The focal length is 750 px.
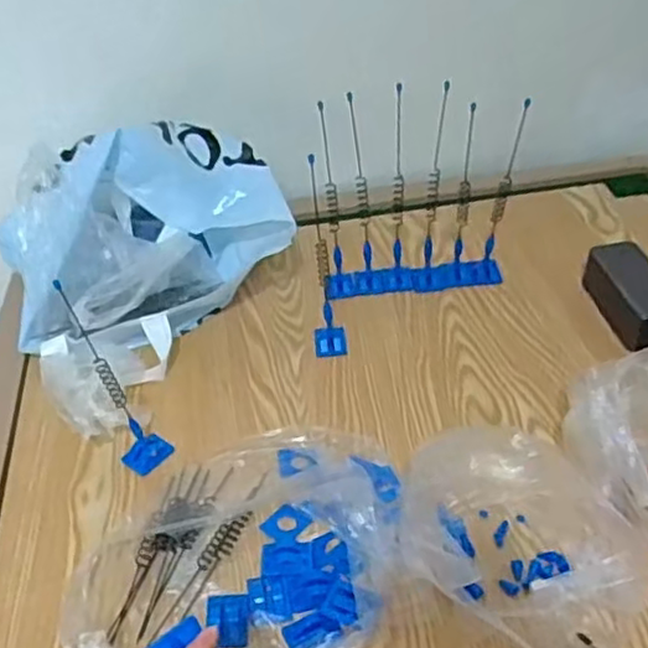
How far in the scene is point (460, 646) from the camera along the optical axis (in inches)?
22.36

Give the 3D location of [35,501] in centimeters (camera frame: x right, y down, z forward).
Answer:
(-28.1, 17.2, 70.1)

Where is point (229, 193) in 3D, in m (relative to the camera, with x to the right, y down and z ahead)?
(-0.112, -0.150, 0.906)

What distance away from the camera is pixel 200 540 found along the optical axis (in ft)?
2.109

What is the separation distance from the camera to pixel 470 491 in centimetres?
62.9

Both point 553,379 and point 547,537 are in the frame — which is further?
point 553,379

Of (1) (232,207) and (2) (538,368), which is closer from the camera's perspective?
(2) (538,368)

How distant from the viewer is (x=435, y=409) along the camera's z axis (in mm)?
763

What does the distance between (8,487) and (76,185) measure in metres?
0.334

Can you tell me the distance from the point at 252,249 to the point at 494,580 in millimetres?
483

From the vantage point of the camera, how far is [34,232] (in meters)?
0.809

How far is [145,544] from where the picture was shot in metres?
0.640

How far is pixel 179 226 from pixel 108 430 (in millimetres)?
265

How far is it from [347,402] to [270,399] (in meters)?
0.081

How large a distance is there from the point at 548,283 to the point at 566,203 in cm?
17.4

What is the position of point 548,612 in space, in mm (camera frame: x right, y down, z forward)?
(175, 226, 574)

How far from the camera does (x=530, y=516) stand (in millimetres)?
647

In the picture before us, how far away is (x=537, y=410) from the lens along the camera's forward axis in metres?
0.751

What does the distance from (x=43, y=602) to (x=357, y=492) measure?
285 mm

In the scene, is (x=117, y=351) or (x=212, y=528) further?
(x=117, y=351)

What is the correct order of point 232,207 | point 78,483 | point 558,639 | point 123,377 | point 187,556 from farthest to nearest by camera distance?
point 232,207
point 123,377
point 78,483
point 187,556
point 558,639

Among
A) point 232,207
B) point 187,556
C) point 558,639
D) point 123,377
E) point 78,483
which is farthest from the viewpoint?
point 232,207

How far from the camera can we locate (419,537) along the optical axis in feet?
1.828
